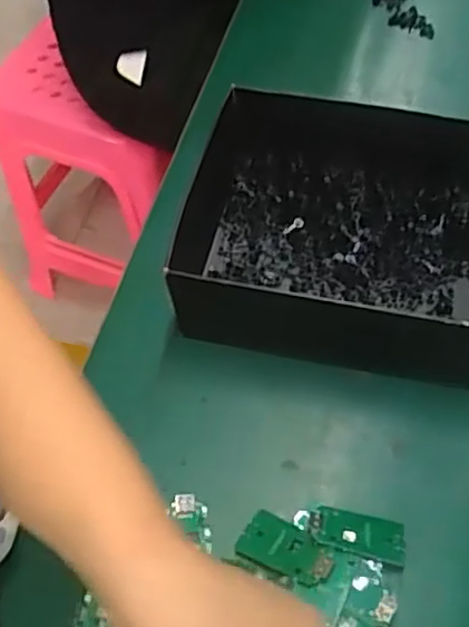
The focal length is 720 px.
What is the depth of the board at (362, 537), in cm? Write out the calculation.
Edge pixels: (308, 522), (405, 547)
Real span ~ 6.5 cm
Span in pixels = sqrt((405 - 308)**2 + (547 - 522)**2) = 100 px
Depth = focal length * real span / span in pixels = 720 * 6.5 / 100 = 46.8 cm
